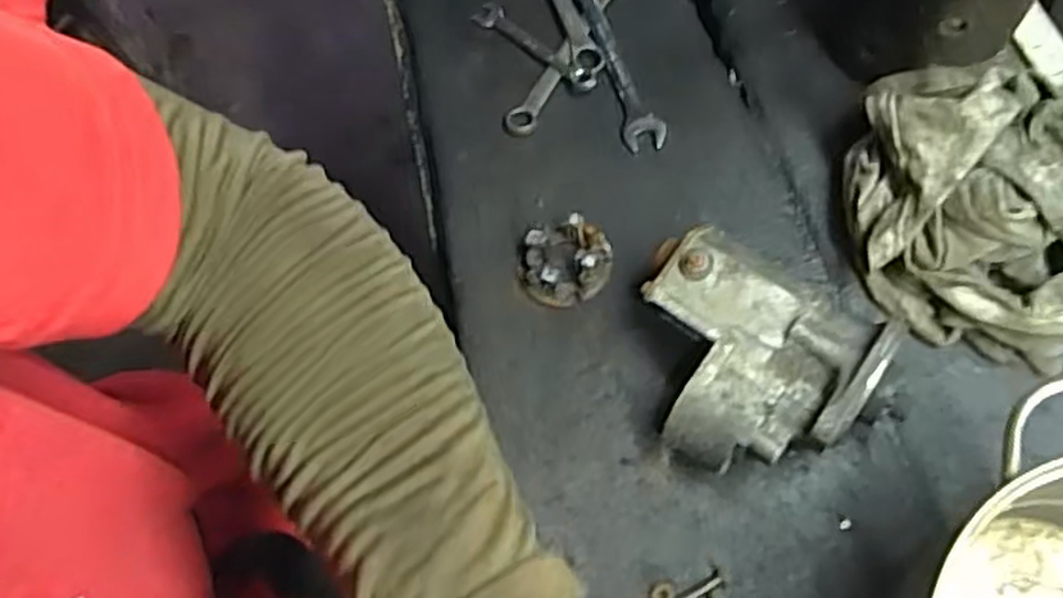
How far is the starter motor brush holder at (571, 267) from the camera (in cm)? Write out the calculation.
Opposite edges: (518, 261), (613, 261)
Physical size ≈ 7.3 cm
Size in pixels = 613 - 518 = 95 px
Focal length ≈ 810 px
Depth = focal length × physical size / size in pixels = 810 × 7.3 / 95 = 62.2 cm
